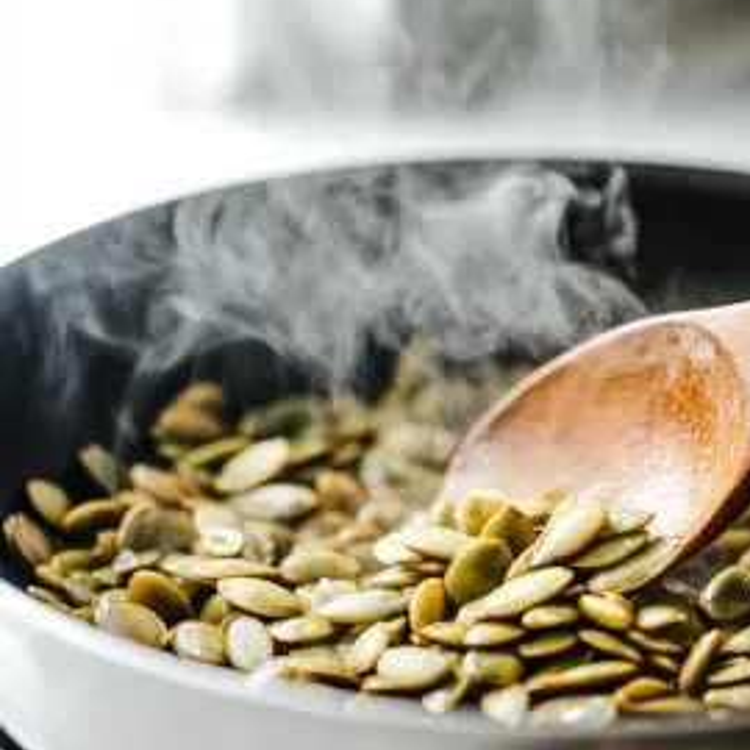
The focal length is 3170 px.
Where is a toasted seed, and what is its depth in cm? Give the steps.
Position in the image: (215, 568)
Edges: (162, 565), (276, 570)
Apparent size = sqrt((276 - 162)^2 + (570 - 565)^2) = 114 px
True size: about 1.3 cm
Depth = focal length * true size / apparent size = 3170 * 1.3 / 114 = 36.1 cm
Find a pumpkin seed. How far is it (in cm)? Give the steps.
Position in the image: (518, 595)
Edges: (462, 618), (570, 573)
Apparent size = sqrt((570 - 462)^2 + (618 - 573)^2) = 117 px
True size: about 1.3 cm
Depth = focal length * true size / apparent size = 3170 * 1.3 / 117 = 35.2 cm
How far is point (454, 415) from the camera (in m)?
0.422
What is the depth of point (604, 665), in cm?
33.2
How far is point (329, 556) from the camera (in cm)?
37.9
